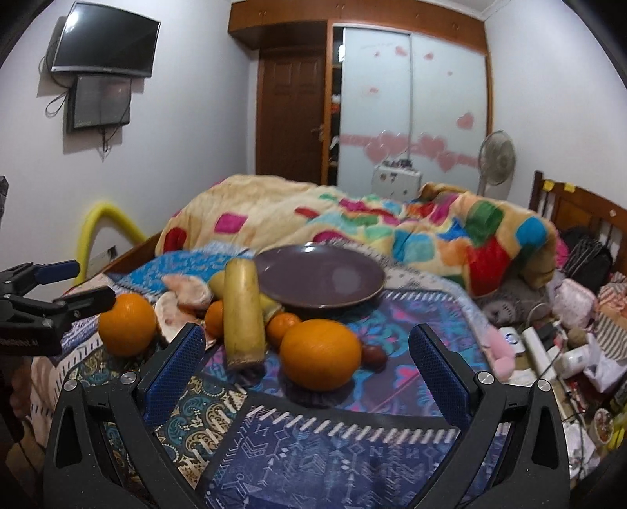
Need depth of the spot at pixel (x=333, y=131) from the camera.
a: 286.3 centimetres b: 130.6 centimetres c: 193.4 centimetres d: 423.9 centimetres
c: 193.4 centimetres
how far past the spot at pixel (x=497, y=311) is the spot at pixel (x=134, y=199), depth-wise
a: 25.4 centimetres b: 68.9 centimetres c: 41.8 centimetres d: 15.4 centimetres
b: 68.9 centimetres
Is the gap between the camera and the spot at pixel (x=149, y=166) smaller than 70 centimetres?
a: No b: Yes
a: No
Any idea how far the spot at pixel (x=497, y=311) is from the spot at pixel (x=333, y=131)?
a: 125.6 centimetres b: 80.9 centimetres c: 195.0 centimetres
c: 195.0 centimetres
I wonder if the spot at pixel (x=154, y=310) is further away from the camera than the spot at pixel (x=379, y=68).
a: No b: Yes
a: No
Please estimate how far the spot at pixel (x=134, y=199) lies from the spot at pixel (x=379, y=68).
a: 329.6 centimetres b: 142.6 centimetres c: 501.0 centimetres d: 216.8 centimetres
d: 216.8 centimetres
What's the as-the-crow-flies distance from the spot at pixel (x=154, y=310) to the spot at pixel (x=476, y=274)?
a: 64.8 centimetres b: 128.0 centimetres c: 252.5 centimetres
a: 64.8 centimetres
